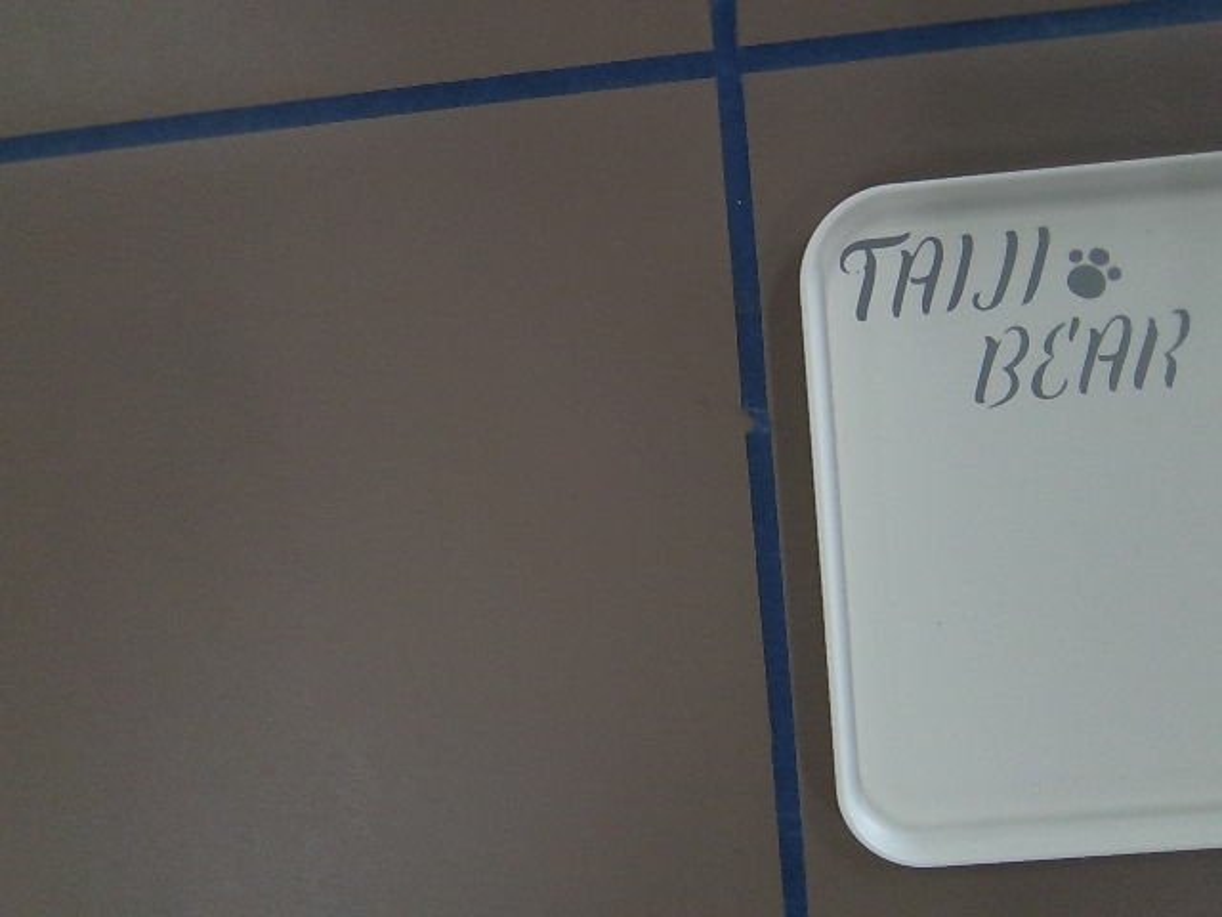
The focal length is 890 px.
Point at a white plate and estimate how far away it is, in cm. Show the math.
Location: (1020, 505)
Edge pixels: (1008, 174), (1052, 856)
Size in the image = sqrt((1052 - 1008)^2 + (856 - 174)^2) = 683 px
Actual size ≈ 27.0 cm
Depth = focal length * actual size / size in the image = 890 * 27.0 / 683 = 35.2 cm
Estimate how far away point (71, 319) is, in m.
0.362
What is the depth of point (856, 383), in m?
0.344
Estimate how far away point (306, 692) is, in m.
0.374
